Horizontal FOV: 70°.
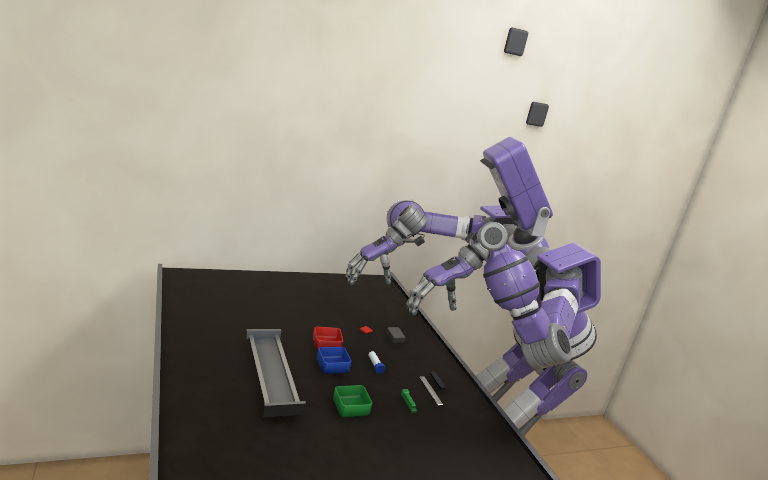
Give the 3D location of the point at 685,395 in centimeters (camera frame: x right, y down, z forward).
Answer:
(142.2, 73.3, 261.2)

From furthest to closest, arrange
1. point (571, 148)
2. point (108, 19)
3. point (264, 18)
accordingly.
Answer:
point (571, 148)
point (264, 18)
point (108, 19)

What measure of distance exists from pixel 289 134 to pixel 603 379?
2141 millimetres

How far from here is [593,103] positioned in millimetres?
2252

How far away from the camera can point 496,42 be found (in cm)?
200.7

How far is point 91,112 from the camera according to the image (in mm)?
1657

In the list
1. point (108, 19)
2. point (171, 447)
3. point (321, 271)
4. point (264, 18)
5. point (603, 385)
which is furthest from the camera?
point (603, 385)

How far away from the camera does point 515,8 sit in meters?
1.982

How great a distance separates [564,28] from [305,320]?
1.442 m

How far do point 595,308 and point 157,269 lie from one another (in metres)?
2.019

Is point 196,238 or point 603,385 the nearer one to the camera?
point 196,238

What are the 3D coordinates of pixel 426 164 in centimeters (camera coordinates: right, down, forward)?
(16.1, -28.7, 210.2)

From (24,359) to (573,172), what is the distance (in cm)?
218.8

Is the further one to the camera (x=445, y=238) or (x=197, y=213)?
(x=445, y=238)

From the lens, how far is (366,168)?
2026 millimetres

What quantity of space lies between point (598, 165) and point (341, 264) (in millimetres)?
1188

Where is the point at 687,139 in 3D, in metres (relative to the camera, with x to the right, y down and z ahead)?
(1.369, -0.453, 2.498)

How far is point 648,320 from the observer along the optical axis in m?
2.830

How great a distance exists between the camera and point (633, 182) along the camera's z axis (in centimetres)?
248.8

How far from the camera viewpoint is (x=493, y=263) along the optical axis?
1272mm

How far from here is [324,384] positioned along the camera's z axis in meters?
1.376

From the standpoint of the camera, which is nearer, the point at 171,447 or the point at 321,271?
the point at 171,447

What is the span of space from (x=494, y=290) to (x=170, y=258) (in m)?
1.177
